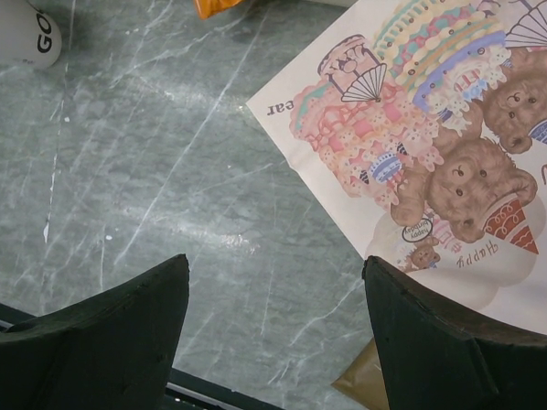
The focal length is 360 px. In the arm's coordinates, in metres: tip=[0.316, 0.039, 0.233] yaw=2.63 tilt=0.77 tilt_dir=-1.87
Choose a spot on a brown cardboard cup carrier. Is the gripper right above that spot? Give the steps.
Brown cardboard cup carrier: pixel (360, 383)
Where the gripper would land: (330, 208)
Error right in the picture: about 0.035 m
Error up in the picture: about -0.171 m
Picture right, in the arm's axes = (cos(yaw), sin(yaw)) = (cos(2.63), sin(2.63)) = (-0.872, 0.490)
Picture up, in the arm's axes = (-sin(yaw), cos(yaw)) = (-0.490, -0.872)
Move = error right * picture right + error up * picture up = 0.035 * (-0.872, 0.490) + (-0.171) * (-0.490, -0.872) = (0.053, 0.166) m
New position = tip + move = (0.316, 0.039) + (0.053, 0.166) = (0.369, 0.205) m
Distance to move = sqrt(0.053^2 + 0.166^2) = 0.174 m
Lined up (within 0.02 m)? 0.174 >= 0.02, so no
